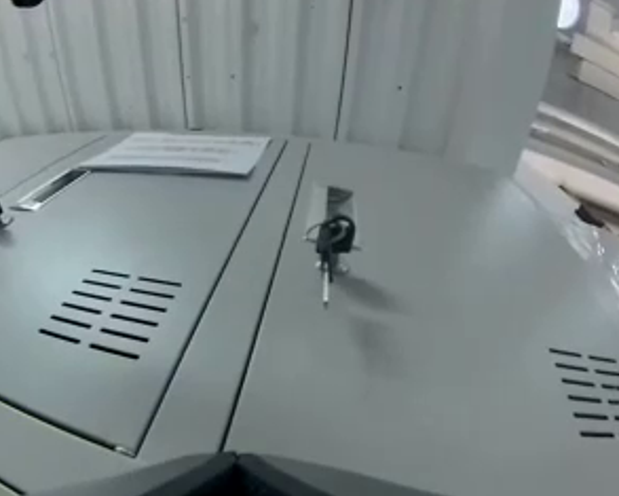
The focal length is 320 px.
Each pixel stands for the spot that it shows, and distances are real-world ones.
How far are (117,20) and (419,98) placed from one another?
4.787 ft

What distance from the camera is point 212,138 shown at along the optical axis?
433 millimetres

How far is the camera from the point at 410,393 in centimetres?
13.2

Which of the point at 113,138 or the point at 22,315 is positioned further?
the point at 113,138

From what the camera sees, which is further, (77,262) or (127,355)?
(77,262)

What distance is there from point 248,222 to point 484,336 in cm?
17.8

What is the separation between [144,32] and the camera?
4.216 feet

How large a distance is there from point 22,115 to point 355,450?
242.3 centimetres

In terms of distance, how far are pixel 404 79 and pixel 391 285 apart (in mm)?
1446

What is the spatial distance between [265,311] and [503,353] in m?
0.13

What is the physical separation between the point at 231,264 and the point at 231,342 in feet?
0.21

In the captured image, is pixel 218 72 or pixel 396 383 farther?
pixel 218 72

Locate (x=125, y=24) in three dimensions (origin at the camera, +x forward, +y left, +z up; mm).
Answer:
(1256, 819, 1137)

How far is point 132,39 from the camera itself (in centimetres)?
129.5

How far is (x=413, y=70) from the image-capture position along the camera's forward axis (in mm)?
1343

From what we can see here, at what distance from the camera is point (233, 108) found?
1482 millimetres

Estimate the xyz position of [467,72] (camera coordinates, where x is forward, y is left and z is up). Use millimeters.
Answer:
(1310, -700, 756)

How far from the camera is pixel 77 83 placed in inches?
54.78

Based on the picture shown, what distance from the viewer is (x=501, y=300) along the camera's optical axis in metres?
0.21

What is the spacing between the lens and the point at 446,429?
0.12m

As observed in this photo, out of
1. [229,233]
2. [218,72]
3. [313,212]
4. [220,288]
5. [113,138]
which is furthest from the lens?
[218,72]

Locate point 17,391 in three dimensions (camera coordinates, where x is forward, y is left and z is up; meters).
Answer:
(0.099, 0.134, -0.065)

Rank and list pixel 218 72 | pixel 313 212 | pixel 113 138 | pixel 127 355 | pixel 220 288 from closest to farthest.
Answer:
1. pixel 127 355
2. pixel 220 288
3. pixel 313 212
4. pixel 113 138
5. pixel 218 72
